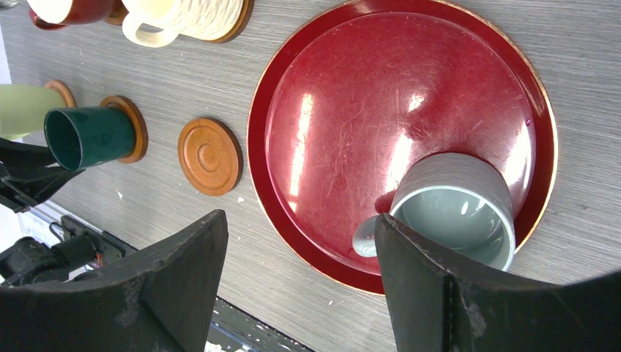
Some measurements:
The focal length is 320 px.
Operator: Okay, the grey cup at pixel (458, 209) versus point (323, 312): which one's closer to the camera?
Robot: The grey cup at pixel (458, 209).
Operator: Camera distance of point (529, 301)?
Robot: 0.047 m.
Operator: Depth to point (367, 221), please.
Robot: 0.317 m.
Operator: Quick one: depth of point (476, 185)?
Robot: 0.234 m.
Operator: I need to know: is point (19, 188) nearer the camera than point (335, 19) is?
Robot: No.
